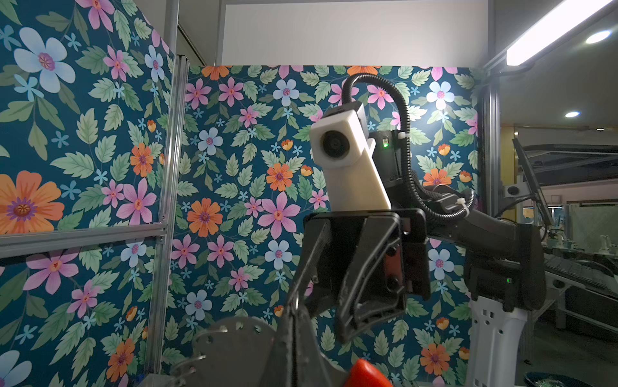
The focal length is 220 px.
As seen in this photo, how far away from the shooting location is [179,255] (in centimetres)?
71.7

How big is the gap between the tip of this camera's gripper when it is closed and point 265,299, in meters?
0.66

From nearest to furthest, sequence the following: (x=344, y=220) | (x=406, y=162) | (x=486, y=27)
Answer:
(x=344, y=220), (x=406, y=162), (x=486, y=27)

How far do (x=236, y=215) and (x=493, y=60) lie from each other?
922 mm

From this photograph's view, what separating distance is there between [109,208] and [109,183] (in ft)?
0.18

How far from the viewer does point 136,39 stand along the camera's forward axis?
574 mm

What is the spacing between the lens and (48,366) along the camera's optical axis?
0.41 meters

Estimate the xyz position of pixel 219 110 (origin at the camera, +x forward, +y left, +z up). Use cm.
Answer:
(74.7, 26.5, 27.7)

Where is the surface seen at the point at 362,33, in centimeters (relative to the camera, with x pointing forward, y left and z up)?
(77.2, -23.7, 54.5)

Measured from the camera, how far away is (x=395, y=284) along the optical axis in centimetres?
15.5

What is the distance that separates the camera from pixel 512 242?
1.104ft

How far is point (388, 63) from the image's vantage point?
29.75 inches

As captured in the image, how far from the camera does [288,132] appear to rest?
0.73 m

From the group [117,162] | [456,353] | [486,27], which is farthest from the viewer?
[486,27]

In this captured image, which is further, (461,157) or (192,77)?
(192,77)

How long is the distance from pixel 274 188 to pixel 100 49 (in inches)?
20.22

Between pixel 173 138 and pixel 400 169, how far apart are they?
73.3 centimetres

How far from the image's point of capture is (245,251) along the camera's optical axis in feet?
2.33

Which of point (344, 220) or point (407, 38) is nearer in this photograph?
point (344, 220)

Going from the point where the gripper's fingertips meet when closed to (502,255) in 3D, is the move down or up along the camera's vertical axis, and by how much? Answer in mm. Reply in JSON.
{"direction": "down", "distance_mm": 35}

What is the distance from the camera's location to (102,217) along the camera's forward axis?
50.7 cm

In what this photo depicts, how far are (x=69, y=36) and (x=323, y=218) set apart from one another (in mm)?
594

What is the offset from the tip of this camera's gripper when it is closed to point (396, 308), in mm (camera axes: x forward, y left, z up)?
(64, -74, -26)

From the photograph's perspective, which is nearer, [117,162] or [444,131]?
[117,162]

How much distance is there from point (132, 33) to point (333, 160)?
0.70m

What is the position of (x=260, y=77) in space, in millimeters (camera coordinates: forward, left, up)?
(746, 124, 382)

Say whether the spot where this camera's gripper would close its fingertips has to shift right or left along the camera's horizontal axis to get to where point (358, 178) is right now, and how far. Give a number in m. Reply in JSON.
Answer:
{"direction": "right", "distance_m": 0.053}
